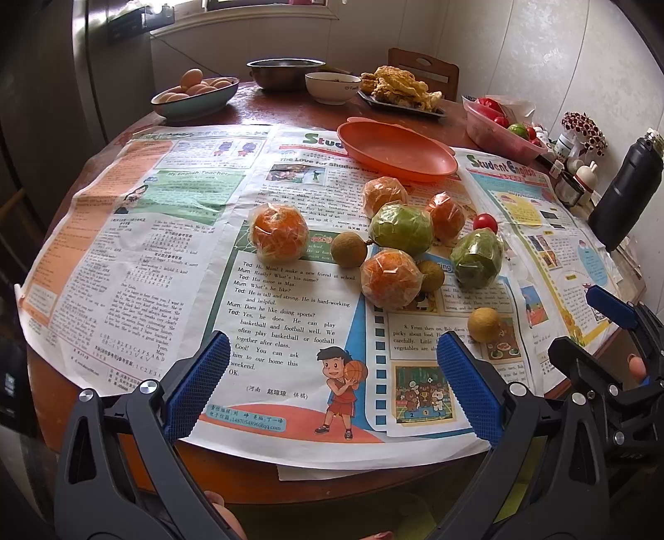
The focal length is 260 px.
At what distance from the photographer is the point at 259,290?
17.2 cm

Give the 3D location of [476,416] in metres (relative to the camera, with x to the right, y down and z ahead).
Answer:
(0.050, 0.053, 0.068)

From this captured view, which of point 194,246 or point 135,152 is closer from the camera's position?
point 194,246

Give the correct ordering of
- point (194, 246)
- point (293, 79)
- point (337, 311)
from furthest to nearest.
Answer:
point (293, 79), point (194, 246), point (337, 311)

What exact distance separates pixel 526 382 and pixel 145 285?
0.307 m

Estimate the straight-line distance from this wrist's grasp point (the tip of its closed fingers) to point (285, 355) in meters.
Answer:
0.036

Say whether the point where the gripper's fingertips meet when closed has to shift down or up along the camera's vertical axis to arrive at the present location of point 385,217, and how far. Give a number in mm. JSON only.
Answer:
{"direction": "up", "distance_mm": 70}

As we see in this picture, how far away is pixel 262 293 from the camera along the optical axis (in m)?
0.171

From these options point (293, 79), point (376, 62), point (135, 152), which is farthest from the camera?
point (376, 62)

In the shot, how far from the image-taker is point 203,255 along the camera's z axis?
0.602 feet

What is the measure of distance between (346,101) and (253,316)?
50.3cm

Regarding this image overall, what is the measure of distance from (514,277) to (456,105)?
2.476 ft

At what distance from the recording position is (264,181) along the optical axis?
24.6cm

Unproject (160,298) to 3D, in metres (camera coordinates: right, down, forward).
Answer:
(-0.125, 0.023, 0.156)

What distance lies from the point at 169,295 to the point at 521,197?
47.1 cm

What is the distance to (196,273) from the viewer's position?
173mm

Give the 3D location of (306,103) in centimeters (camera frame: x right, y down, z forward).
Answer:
(-5.0, -32.7, 43.9)

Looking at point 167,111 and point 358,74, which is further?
point 358,74

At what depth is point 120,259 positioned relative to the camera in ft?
0.558

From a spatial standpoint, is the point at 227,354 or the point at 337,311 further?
the point at 337,311

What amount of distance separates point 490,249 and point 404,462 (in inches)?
6.15

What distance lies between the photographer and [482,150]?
0.414 m

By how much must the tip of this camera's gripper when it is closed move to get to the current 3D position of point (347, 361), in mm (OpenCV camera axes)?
(10, 23, 17)

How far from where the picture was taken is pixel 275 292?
17.2 centimetres

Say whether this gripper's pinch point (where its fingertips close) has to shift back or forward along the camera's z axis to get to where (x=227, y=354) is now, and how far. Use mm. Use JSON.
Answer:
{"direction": "back", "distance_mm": 27}

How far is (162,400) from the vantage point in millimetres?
59

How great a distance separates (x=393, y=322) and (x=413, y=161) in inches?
9.39
